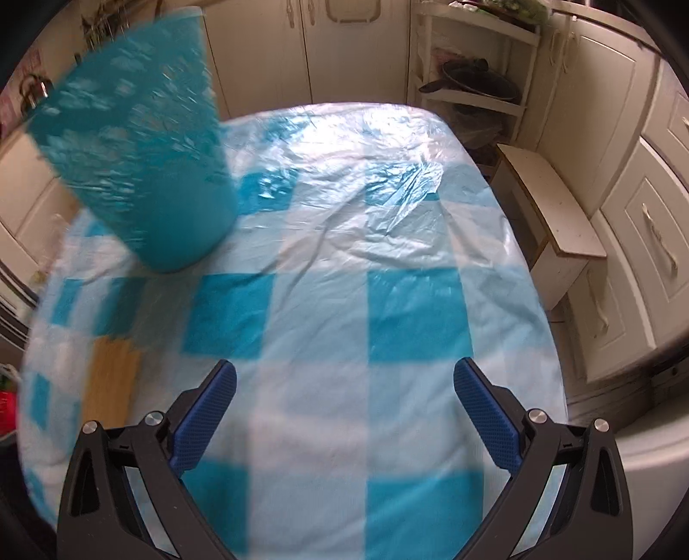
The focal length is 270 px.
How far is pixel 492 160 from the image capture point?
2.534ft

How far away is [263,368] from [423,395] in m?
0.08

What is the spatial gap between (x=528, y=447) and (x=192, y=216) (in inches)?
7.73

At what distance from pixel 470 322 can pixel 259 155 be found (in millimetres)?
238

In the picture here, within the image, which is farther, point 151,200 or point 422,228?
point 422,228

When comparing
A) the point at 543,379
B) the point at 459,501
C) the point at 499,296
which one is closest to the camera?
the point at 459,501

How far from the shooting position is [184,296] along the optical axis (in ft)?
0.51

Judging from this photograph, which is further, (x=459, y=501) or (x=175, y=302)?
(x=175, y=302)

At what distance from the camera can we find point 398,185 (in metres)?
0.19

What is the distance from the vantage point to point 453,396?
0.11 meters

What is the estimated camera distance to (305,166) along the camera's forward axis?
0.702 ft

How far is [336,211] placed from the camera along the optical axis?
18.2cm

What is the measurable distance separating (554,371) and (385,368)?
99 millimetres

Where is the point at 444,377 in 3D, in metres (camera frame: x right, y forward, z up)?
(0.049, 0.119, -0.043)

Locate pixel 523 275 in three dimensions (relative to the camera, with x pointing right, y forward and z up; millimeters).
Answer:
(113, 140, 8)

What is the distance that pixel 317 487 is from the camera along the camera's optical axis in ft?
0.31

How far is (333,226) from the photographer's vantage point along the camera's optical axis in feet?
0.57

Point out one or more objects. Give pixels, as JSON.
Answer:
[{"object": "chopsticks", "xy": [110, 379]}]
